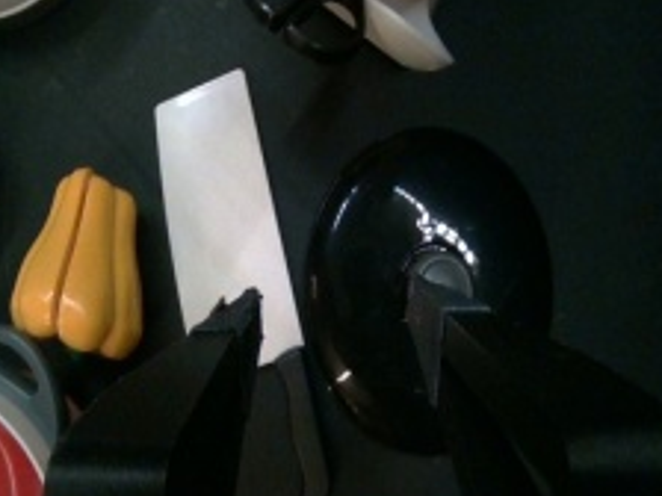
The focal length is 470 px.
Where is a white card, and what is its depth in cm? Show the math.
Position in the image: (229, 184)
Edges: (170, 234), (274, 211)
Apparent span = sqrt((274 - 170)**2 + (234 - 211)**2) = 107 px
Real span ~ 4.9 cm
Depth = focal length * real span / apparent span = 470 * 4.9 / 107 = 21.5 cm
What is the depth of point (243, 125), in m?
0.219
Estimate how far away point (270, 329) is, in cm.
21.2
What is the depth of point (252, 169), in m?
0.218
